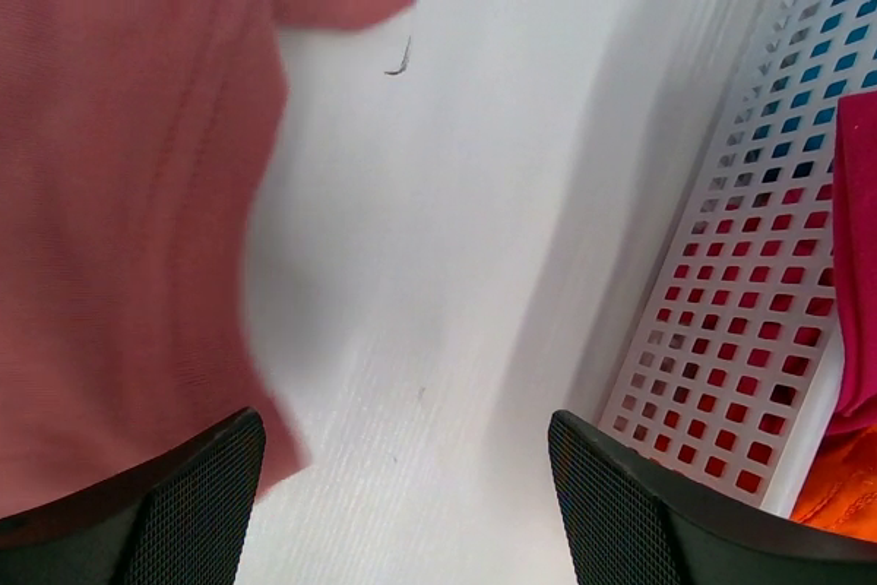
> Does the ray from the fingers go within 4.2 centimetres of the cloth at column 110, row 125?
no
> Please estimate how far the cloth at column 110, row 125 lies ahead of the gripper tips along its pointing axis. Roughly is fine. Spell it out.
six centimetres
